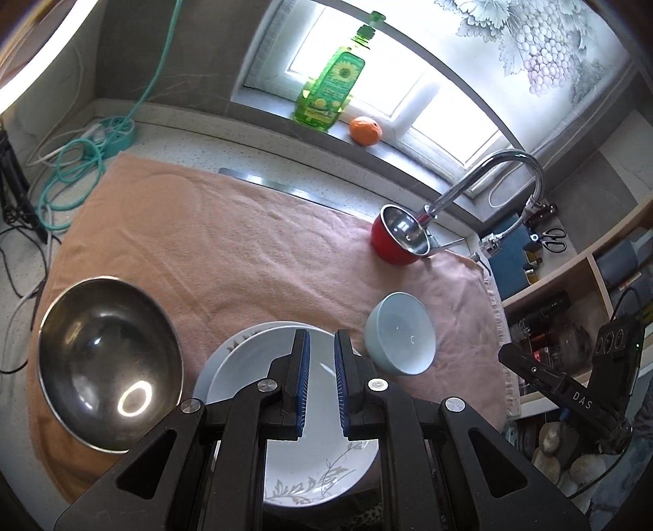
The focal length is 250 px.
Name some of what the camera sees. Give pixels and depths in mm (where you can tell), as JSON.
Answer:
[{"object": "peach towel", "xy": [245, 245], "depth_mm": 314}, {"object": "large steel bowl", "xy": [108, 368]}]

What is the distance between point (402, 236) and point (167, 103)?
55.5cm

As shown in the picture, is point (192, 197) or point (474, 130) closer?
point (192, 197)

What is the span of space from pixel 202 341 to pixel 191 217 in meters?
0.164

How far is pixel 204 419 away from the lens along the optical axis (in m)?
0.062

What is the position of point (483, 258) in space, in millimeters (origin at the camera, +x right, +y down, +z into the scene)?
(496, -40, 660)

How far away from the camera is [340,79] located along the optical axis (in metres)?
0.358

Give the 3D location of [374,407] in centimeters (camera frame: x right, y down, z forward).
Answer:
(1.7, 4.4, 7.1)

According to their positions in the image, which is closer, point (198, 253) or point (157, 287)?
point (157, 287)

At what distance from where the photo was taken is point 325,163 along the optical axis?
0.522 m

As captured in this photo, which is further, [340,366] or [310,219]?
[310,219]

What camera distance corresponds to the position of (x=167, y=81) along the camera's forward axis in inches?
12.45

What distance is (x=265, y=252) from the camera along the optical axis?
12.81 inches

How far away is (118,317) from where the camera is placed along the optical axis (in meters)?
0.166

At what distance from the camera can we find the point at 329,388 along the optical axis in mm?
251

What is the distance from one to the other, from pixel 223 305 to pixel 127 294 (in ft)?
0.381

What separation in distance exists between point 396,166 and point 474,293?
0.362m

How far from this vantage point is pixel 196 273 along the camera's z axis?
0.869ft
